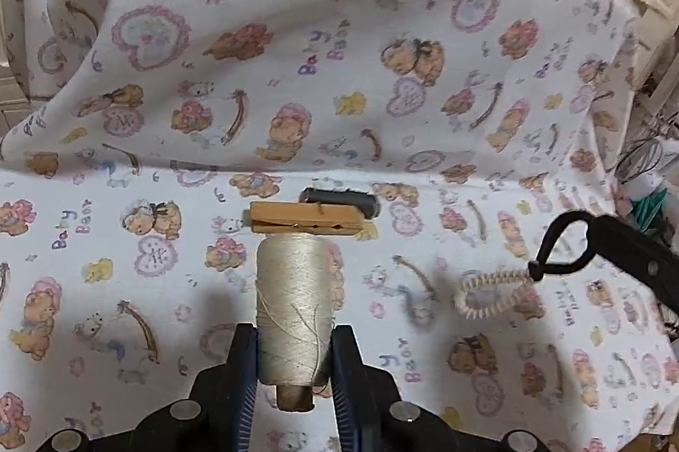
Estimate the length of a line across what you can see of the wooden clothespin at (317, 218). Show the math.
Real size ≈ 7.6 cm
Edges: (248, 217), (367, 220)
Size in the image = √((367 − 248)² + (220 − 217)²) = 119 px
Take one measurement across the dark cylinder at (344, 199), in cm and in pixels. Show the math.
Real size ≈ 5.2 cm
Edges: (304, 189), (380, 209)
Size in the image = √((380 − 304)² + (209 − 189)²) = 79 px
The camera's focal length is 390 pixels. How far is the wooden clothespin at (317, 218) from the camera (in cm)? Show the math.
Distance = focal length × real size ÷ size in the image = 390 × 7.6 ÷ 119 = 24.9 cm
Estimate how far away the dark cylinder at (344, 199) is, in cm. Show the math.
Distance = focal length × real size ÷ size in the image = 390 × 5.2 ÷ 79 = 25.7 cm
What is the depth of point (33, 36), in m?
0.19
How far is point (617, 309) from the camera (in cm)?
25.6
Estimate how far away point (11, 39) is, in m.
0.21
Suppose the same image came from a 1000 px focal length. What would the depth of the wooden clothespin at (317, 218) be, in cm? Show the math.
Distance = focal length × real size ÷ size in the image = 1000 × 7.6 ÷ 119 = 63.9 cm
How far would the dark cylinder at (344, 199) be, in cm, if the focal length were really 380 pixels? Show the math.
Distance = focal length × real size ÷ size in the image = 380 × 5.2 ÷ 79 = 25.0 cm
